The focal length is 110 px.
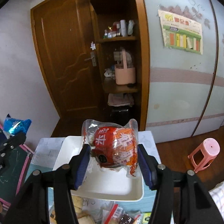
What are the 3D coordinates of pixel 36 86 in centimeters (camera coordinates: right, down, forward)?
(-101.7, -36.3, 112.9)

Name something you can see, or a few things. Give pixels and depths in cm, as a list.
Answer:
- bin (109, 187): 31.0 cm

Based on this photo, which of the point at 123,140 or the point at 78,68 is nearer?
the point at 123,140

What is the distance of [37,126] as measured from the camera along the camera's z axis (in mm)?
1115

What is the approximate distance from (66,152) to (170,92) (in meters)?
0.841

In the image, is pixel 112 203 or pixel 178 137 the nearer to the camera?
pixel 112 203

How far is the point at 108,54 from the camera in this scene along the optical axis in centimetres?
114.1

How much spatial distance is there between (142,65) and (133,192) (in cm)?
69.6

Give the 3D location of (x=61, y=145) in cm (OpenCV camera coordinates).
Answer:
(-27.5, 17.6, 50.1)

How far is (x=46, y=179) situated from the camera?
0.059 meters

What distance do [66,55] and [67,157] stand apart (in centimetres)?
126.1

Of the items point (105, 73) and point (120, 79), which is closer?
point (120, 79)

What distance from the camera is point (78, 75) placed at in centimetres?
131.6

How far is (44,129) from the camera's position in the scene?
125.7 cm

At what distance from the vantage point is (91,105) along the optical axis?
1600 mm

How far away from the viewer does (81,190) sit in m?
0.303

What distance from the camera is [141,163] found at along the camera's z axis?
0.090 meters

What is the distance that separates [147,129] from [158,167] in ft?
3.322
